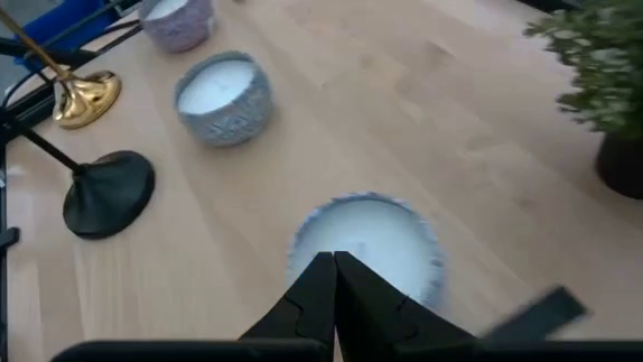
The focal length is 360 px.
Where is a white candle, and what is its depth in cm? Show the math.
Pixel: (221, 82)
Opposite edges: (178, 104), (254, 66)
Span in pixels = √((254 − 178)² + (104 − 66)²) = 85 px
Actual span ≈ 5.5 cm
Distance = focal length × actual span ÷ span in pixels = 360 × 5.5 ÷ 85 = 23.3 cm
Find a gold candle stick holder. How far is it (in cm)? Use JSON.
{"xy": [89, 94], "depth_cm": 31.1}
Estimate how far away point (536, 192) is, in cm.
31.6
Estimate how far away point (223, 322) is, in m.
0.178
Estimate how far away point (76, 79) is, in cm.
31.3
